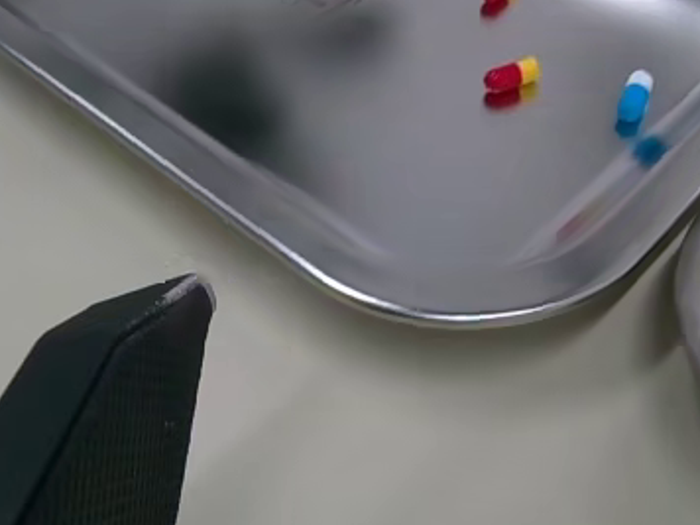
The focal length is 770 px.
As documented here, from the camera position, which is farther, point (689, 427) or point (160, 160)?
point (160, 160)

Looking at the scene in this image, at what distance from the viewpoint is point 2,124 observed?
9.65 inches

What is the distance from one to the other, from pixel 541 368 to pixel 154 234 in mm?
106

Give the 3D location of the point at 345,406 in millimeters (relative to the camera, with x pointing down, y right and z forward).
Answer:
(31, -1, 165)

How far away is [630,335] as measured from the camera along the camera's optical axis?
0.17m

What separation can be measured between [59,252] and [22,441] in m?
0.15

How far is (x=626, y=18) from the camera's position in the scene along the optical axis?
25.1cm

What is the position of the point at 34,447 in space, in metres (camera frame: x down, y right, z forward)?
(0.015, -0.025, 0.063)

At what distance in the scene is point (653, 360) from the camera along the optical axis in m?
0.16

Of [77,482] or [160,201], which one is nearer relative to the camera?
[77,482]

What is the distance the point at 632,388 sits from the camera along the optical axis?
6.17 inches

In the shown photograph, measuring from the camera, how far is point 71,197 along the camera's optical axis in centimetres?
22.0

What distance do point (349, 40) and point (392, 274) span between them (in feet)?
0.43

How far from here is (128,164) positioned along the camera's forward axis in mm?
227

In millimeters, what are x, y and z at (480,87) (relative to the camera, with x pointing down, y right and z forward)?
(-54, 41, 236)

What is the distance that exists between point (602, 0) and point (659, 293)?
0.432ft

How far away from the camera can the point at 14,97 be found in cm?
25.5

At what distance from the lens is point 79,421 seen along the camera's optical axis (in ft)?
0.22

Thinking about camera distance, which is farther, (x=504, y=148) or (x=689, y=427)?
(x=504, y=148)

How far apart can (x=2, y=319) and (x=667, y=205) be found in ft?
0.52

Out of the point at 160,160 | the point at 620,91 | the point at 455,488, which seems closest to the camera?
the point at 455,488

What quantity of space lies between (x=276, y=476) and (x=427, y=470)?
0.03 m

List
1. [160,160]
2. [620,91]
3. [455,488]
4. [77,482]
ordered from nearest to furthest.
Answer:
[77,482] → [455,488] → [160,160] → [620,91]
